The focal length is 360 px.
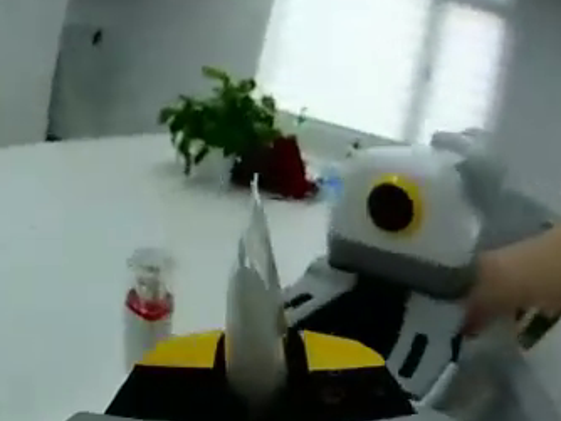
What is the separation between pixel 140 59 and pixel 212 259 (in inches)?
111.66

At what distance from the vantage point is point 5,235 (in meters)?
0.505

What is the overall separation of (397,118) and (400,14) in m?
0.750

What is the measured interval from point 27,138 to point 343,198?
128.03 inches

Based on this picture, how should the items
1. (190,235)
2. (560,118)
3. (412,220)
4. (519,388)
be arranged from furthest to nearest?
1. (560,118)
2. (190,235)
3. (519,388)
4. (412,220)

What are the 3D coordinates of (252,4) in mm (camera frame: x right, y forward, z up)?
(-199, 2426, 1589)

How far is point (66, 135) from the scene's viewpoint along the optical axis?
3.316 metres

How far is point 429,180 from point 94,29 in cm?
383.9

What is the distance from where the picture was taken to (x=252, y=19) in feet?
8.059

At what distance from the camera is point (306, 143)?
252.5 cm

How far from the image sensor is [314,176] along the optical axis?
1326mm

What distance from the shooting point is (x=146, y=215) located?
76.9 cm

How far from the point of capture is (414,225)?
0.493ft

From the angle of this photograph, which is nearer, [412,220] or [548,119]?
[412,220]

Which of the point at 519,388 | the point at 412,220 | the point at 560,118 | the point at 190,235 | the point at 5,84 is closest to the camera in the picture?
the point at 412,220

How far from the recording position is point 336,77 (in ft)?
7.821

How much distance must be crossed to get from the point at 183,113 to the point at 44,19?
2.313 metres

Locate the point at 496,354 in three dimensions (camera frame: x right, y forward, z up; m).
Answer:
(0.185, 0.248, -0.128)

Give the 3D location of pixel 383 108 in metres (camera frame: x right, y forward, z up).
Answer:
(0.723, 2.328, 0.693)

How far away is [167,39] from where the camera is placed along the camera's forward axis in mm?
2711

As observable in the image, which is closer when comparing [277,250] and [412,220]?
[412,220]

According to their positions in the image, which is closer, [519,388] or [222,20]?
[519,388]

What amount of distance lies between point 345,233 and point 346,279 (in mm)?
25
